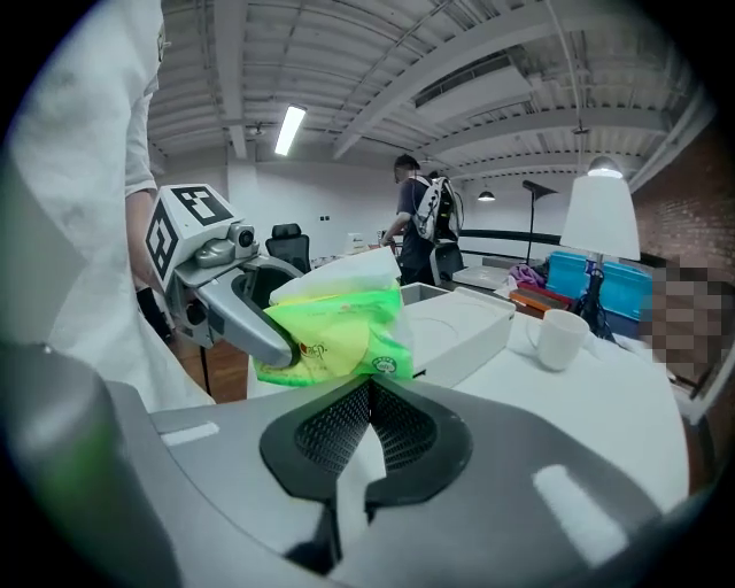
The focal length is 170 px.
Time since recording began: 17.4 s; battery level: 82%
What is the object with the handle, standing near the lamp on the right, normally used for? Holding drinks
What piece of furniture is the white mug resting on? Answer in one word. Table
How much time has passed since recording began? 17.4 seconds have passed since recording began.
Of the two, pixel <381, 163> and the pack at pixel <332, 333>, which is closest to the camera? the pack at pixel <332, 333>
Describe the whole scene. A gripper is in the foreground, and another gripper with black and white markers on it is by a green and yellow plastic package. Beyond them is a white table with a white box, a mug and a lamp. A person wearing a backpack stands further back in a room with a white beamed ceiling and a brick wall on the right.
